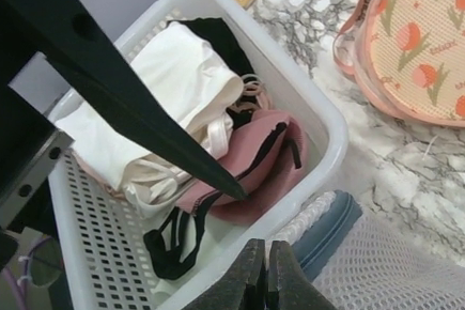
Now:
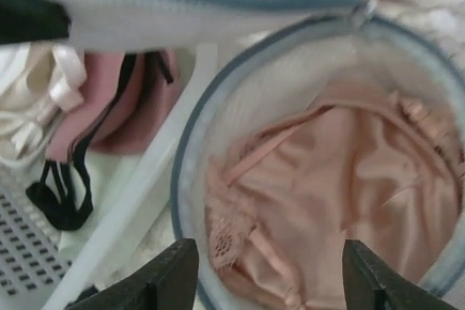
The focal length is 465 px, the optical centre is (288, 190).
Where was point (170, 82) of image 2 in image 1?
[298, 167]
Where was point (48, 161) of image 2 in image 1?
[174, 210]
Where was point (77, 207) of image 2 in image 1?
[181, 259]
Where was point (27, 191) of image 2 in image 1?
[145, 236]
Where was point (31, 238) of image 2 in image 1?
[134, 276]
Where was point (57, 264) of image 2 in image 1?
[147, 304]
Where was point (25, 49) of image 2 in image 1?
[188, 119]
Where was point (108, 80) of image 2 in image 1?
[246, 155]
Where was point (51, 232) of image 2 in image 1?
[151, 277]
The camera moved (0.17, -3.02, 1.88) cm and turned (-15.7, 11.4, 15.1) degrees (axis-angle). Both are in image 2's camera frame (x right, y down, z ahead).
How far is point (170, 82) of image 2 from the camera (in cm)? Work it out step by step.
In image 1: (298, 167)
Lens distortion: small
With the camera's turn undone = (298, 167) rotated by (15.7, -11.4, -15.1) degrees = (179, 44)
Parallax in y = 44 - 82 = -38 px
Pixels from centre = 44 - 190 = -146 px
Depth = (focal length * move down - pixels from centre * move ahead) / parallax = (465 * (-3.02) - (-146) * 1.88) / (-38) = (-1404.3 - (-274.48)) / (-38) = -1129.82 / (-38) = 29.7 cm
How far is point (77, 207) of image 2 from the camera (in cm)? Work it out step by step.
In image 1: (181, 259)
Lens distortion: small
With the camera's turn undone = (181, 259) rotated by (15.7, -11.4, -15.1) degrees = (86, 172)
Parallax in y = 172 - 207 = -35 px
Pixels from centre = 172 - 190 = -18 px
Depth = (focal length * move down - pixels from centre * move ahead) / parallax = (465 * (-3.02) - (-18) * 1.88) / (-35) = (-1404.3 - (-33.84)) / (-35) = -1370.46 / (-35) = 39.2 cm
